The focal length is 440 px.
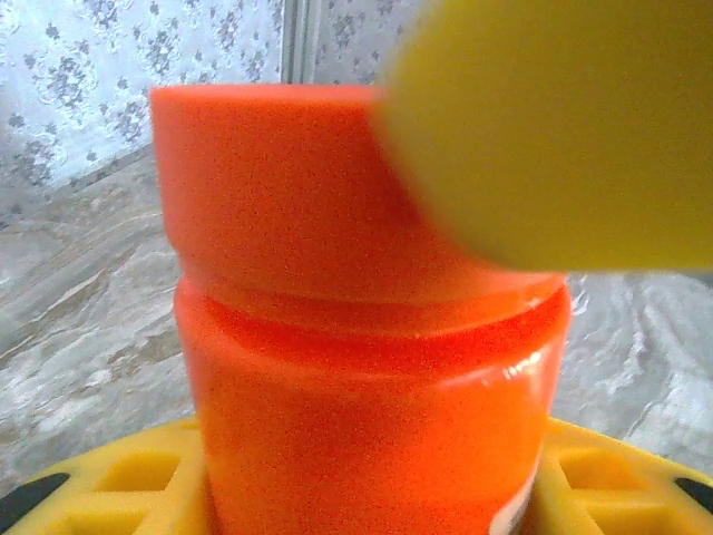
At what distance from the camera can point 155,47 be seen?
49.2 cm

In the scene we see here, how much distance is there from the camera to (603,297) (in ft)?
1.646

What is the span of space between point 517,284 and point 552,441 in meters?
0.038

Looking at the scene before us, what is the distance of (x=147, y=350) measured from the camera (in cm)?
35.5

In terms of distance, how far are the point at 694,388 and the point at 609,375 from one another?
0.092 meters

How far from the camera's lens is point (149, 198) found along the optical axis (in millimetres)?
476

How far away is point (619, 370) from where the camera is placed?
0.431 meters

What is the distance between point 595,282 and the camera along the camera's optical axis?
1.695ft

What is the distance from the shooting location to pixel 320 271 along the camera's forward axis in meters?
0.044

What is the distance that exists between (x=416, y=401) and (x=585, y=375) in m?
0.439

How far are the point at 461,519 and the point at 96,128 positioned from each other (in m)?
0.549

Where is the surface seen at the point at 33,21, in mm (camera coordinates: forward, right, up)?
(375, -284, 213)

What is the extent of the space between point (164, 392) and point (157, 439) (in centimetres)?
29.8

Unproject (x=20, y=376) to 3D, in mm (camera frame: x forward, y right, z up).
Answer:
(322, -254, -80)

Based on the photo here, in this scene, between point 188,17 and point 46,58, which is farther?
point 188,17

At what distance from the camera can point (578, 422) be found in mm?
382

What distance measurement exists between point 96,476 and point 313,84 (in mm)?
769

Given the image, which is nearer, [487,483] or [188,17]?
[487,483]

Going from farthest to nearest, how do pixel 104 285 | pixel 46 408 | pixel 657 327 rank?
pixel 657 327 > pixel 104 285 > pixel 46 408

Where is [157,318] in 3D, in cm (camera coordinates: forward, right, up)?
(37.7, -17.7, -4.3)

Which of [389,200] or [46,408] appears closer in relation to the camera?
[389,200]

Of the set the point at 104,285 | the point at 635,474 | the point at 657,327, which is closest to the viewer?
the point at 635,474

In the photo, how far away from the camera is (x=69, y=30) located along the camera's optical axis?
403 mm
